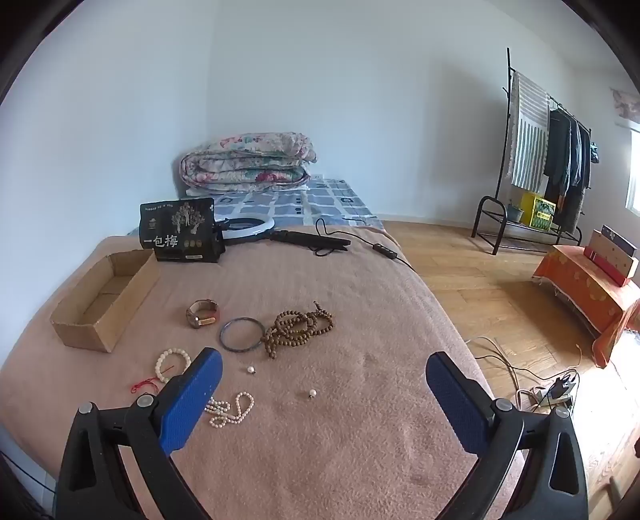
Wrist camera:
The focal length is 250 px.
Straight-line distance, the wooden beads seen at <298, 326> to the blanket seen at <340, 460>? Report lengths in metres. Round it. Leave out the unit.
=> 0.22
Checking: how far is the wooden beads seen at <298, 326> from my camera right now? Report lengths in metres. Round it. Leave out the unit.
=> 0.38
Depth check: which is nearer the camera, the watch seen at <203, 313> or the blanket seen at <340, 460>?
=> blanket
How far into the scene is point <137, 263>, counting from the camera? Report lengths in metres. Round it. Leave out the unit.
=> 0.46
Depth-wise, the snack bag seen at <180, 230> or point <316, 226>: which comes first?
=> snack bag seen at <180, 230>
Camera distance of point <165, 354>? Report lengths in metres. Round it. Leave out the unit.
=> 0.30
